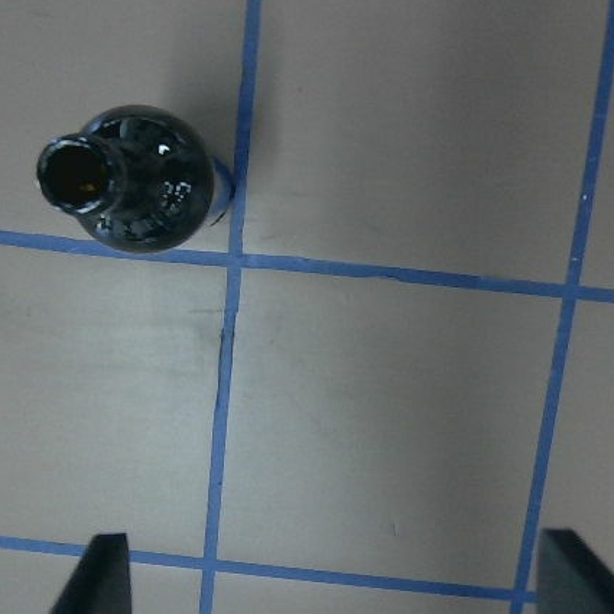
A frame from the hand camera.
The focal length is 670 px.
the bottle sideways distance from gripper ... Left 0.072 metres.
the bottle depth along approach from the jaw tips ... 0.140 metres.
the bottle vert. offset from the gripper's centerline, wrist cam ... Up 0.098 metres.
